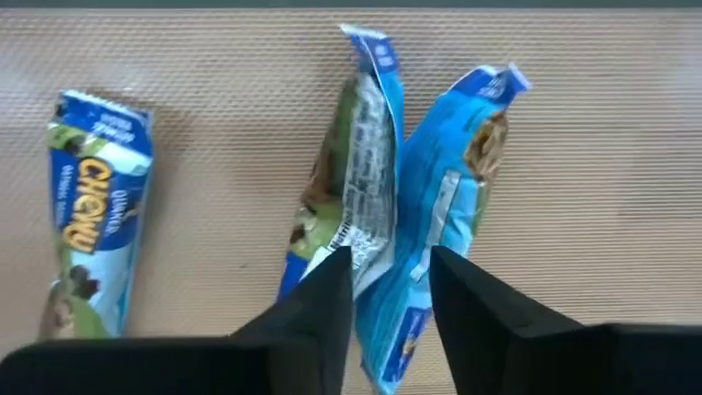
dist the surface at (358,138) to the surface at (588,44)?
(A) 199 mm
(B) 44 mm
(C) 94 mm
C

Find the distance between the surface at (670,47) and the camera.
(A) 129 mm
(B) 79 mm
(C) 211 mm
A

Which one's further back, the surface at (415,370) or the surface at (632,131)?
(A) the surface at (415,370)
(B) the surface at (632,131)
A

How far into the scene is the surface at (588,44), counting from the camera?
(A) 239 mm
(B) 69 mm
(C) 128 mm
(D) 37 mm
C

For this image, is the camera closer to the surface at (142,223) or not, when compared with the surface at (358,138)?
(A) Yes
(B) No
B

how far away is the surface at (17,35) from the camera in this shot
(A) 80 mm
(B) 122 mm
B

